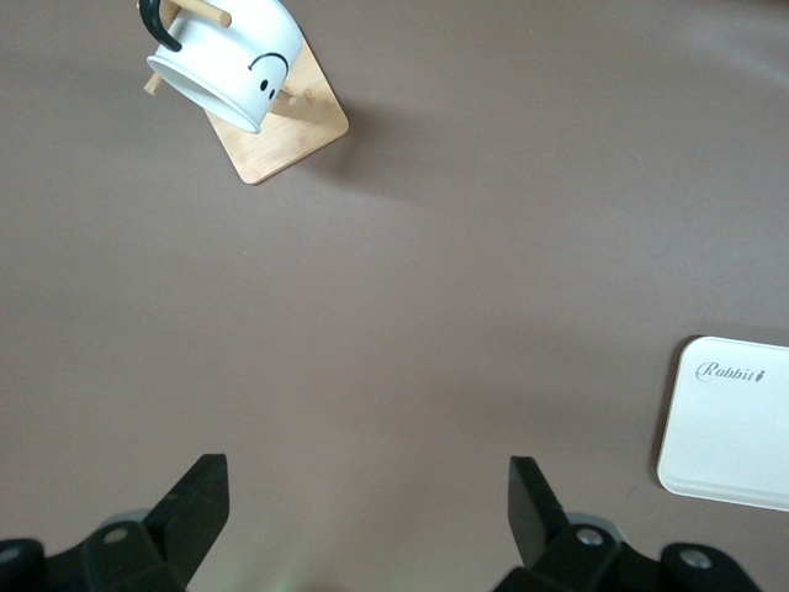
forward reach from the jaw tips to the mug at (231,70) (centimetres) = 20
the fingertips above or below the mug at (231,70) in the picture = below
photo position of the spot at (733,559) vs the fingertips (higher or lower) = lower
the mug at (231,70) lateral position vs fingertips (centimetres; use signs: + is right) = -11
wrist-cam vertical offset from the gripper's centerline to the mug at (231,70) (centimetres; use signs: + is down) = -21
